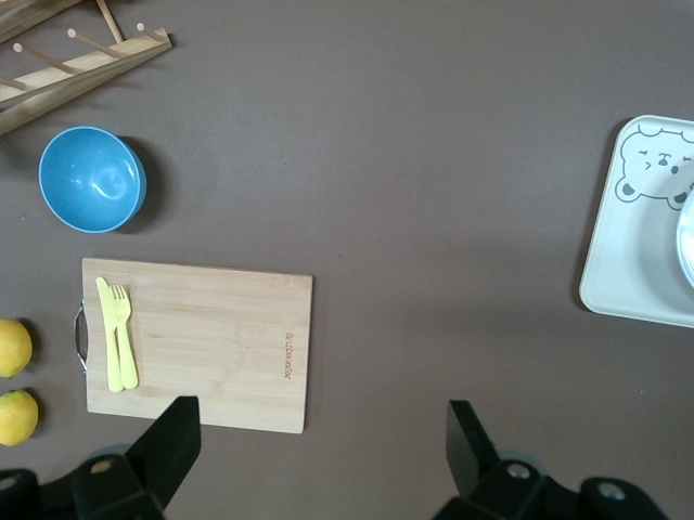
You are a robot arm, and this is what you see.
depth from camera for pixel (365,289)
[A] 4.6 inches
[B] 13.6 inches
[C] 23.5 inches
[D] 7.9 inches
C
Please report the distance between the lens and pixel (54,376).
[A] 25.0 inches
[B] 45.4 inches
A
I'm wondering how far pixel (365,289) is from pixel (489,216).
[A] 7.8 inches
[B] 12.0 inches
A
distance from camera to pixel (489,216)?
[A] 11.3 inches
[B] 5.6 inches
[C] 2.8 inches
[D] 22.7 inches
D
Please give distance of pixel (103,277) from pixel (54,376).
[A] 13.0 inches
[B] 4.1 inches
[C] 7.3 inches
[D] 23.0 inches
C
what is distance of pixel (103,277) to the camera
[A] 15.5 inches
[B] 35.5 inches
[C] 53.7 inches
[D] 23.5 inches
D
Does pixel (248,466) lie beyond 10 inches of the camera?
[A] Yes
[B] No
A
